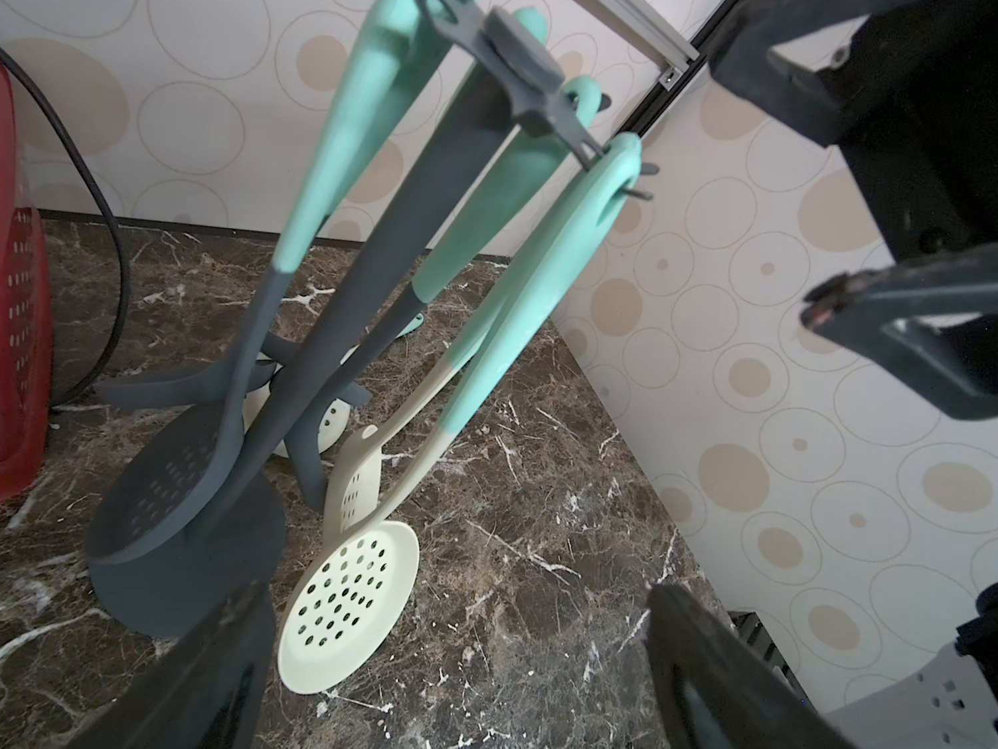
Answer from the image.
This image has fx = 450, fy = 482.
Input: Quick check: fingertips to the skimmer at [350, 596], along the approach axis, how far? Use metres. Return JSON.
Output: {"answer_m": 0.13}
